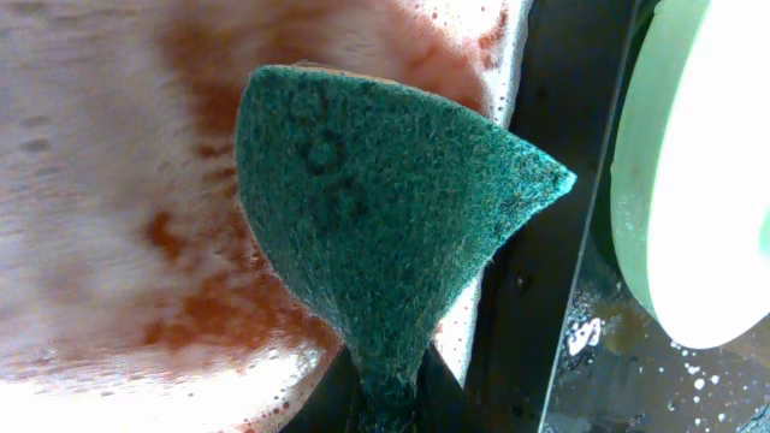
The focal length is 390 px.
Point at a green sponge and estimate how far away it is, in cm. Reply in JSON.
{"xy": [391, 187], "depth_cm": 6.8}
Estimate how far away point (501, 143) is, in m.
0.071
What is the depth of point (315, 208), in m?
0.070
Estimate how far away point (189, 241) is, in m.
0.086
